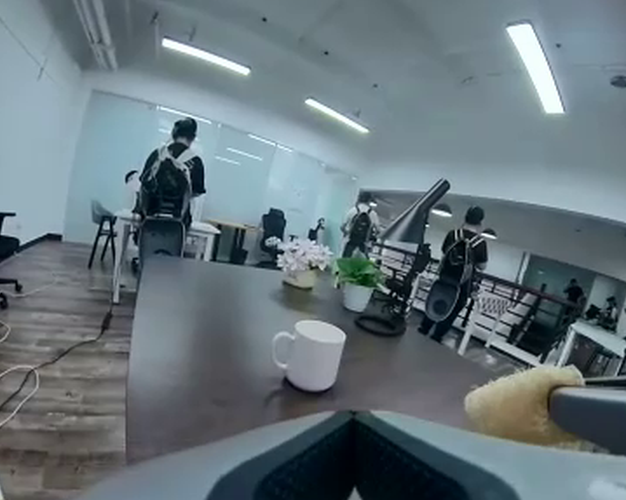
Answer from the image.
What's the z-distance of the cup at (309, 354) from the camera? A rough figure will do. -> approx. 37 centimeters
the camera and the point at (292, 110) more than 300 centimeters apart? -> yep
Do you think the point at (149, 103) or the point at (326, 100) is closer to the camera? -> the point at (149, 103)
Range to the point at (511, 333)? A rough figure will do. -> approx. 310 centimeters
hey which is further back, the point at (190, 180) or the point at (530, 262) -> the point at (530, 262)
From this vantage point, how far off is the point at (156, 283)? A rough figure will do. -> approx. 69 centimeters
